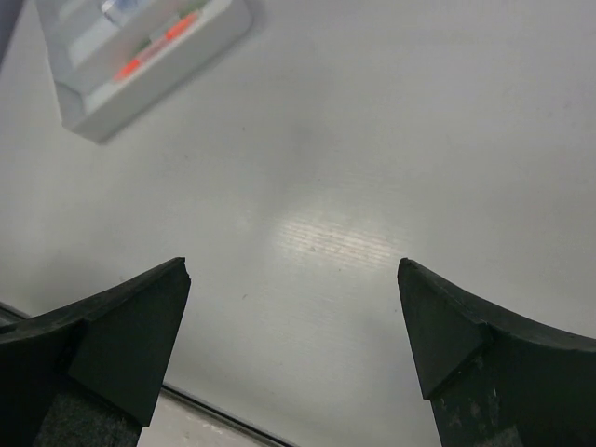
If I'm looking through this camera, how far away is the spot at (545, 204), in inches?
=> Approximately 11.1in
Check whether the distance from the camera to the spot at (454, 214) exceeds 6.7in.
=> Yes
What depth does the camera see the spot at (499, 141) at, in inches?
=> Approximately 11.9in
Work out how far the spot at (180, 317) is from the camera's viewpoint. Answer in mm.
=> Approximately 142mm
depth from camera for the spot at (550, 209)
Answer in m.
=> Approximately 0.280m
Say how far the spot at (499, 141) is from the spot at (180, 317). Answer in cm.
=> Approximately 28.5cm
